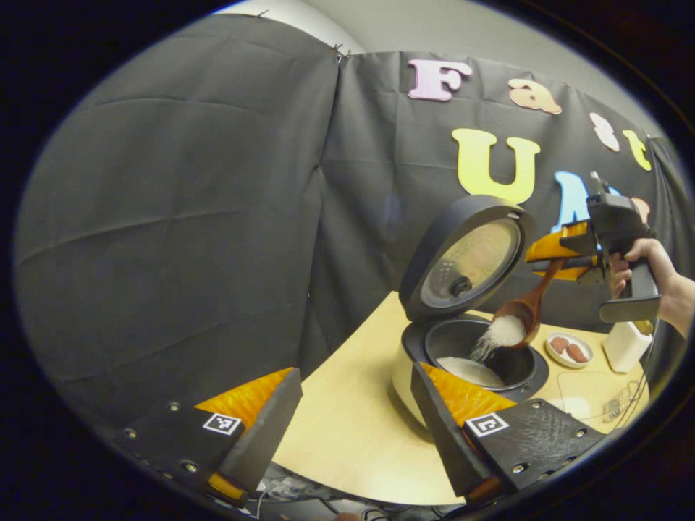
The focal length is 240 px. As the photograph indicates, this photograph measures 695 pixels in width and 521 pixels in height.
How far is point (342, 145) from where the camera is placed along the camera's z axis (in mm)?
887

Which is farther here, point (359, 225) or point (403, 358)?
point (359, 225)

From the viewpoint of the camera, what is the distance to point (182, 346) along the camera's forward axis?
572 millimetres

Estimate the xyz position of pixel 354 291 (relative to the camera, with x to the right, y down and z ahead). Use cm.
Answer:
(3.1, 16.2, 106.1)

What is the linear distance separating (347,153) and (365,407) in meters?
0.997

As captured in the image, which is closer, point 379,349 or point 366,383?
point 366,383

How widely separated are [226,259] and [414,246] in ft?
2.341

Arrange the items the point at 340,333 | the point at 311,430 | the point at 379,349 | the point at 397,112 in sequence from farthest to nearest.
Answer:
the point at 340,333
the point at 397,112
the point at 379,349
the point at 311,430

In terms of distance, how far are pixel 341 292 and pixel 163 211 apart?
85.4cm

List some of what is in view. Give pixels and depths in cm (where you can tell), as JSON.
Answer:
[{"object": "desk", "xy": [342, 441], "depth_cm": 28.8}, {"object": "cooker", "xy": [473, 361], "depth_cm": 43.5}, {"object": "spoon", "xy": [522, 312], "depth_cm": 31.8}, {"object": "white holder", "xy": [625, 346]}]

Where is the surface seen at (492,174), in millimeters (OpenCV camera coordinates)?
(554, -387, 707)

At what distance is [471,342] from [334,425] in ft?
1.159

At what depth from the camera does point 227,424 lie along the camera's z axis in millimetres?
60

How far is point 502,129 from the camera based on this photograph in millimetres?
630

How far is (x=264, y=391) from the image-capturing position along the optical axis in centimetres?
10.2

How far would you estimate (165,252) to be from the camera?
20.24 inches

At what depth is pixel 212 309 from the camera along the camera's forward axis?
0.663m

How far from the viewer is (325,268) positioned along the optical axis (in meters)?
1.098
